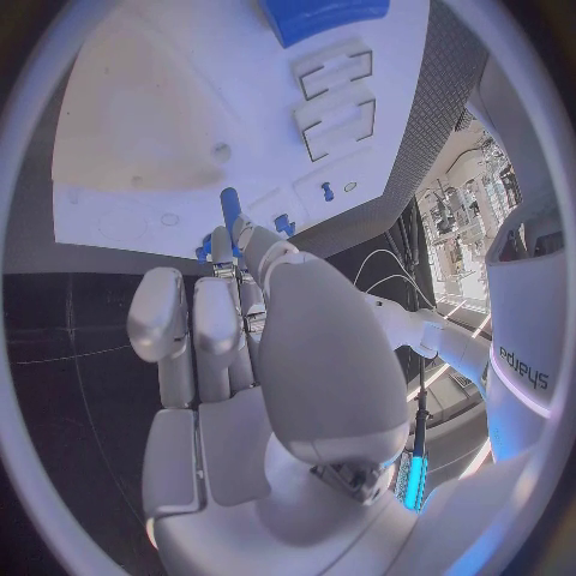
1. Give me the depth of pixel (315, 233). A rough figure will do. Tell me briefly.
Pixel (315, 233) sits about 40 centimeters away.
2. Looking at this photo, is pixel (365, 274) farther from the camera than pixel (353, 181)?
yes
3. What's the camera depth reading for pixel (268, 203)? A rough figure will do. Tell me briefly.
Roughly 22 centimeters from the viewpoint.
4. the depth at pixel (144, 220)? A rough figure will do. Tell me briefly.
Close to 15 centimeters.
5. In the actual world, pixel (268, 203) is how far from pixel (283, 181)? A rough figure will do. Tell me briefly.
Close to 4 centimeters.
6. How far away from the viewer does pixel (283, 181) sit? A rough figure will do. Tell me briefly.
19 centimeters.
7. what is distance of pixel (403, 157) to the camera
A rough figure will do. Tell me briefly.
Close to 19 centimeters.
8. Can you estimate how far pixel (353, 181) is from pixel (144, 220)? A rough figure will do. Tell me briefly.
I'd say 30 centimeters.
